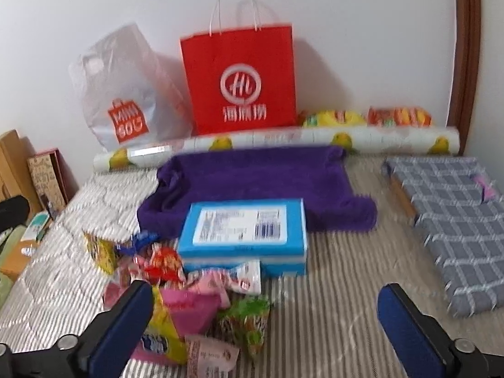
Q1. How much distance separates the camera from the green packet seen at 242,324, in mm? Leave out the unit.
A1. 256

Q2. What's the physical length of the blue box seen at 222,233, in mm? Leave out the unit.
A2. 158

Q3. Is the pale pink packet seen at 212,357 nearer to the camera than the blue box seen at 222,233, or the other way round?
A3. pale pink packet

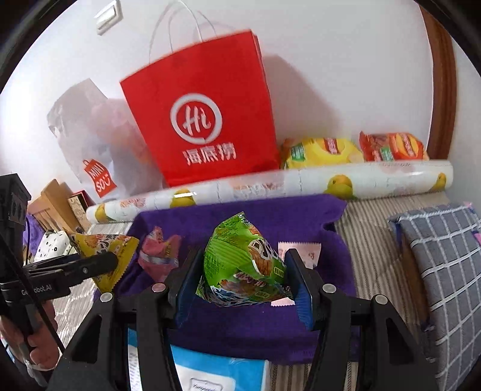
Q4. How much distance separates the camera from the red paper bag seen at 201,107, in mm? Leave out the unit.
A4. 242

Q5. Is the green packet seen at 244,272 nearer to the camera than the purple towel seen at 263,331, or the other way round?
A5. green packet

